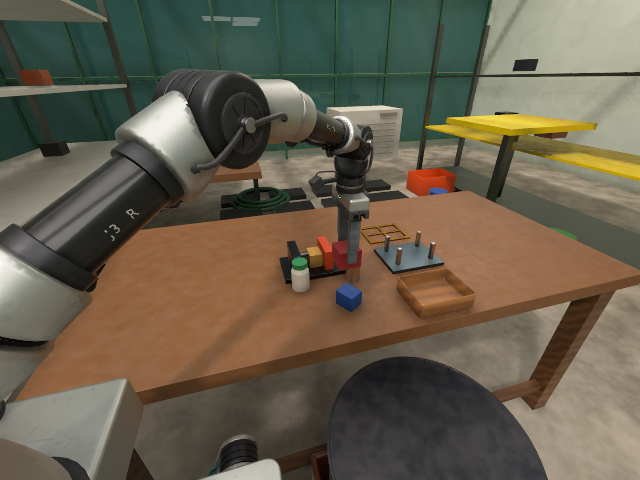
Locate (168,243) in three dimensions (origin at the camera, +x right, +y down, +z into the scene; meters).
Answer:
(-0.627, 0.014, 1.196)

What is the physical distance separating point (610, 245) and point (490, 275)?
2454mm

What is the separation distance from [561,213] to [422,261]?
9.944ft

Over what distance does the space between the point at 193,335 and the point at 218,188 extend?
12.197ft

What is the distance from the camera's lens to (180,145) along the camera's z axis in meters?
0.257

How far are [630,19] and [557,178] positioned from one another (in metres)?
2.007

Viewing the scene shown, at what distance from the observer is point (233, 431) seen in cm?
128.8

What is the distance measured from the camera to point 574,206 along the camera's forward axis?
11.225ft

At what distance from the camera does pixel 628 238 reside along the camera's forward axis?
2592 millimetres

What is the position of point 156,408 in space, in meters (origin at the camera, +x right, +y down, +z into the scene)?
(-0.782, 0.806, 1.383)

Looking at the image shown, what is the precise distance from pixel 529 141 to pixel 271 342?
3711 millimetres

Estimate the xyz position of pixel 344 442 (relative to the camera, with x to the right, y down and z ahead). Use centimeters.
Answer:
(6.3, 52.2, 74.5)

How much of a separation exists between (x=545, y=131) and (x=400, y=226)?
197.9 centimetres

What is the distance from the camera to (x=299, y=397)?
142.1 centimetres

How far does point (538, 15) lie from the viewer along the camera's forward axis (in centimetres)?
467.6

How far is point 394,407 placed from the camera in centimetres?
82.2

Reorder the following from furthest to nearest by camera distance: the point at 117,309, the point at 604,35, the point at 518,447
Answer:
the point at 604,35
the point at 117,309
the point at 518,447

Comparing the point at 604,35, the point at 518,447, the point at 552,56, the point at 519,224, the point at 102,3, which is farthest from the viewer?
the point at 552,56

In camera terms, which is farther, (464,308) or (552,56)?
(552,56)

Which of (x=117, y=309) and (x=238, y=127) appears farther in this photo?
(x=117, y=309)

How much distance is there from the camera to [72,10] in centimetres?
269.9

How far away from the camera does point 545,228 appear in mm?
1266

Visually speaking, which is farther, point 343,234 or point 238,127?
point 343,234
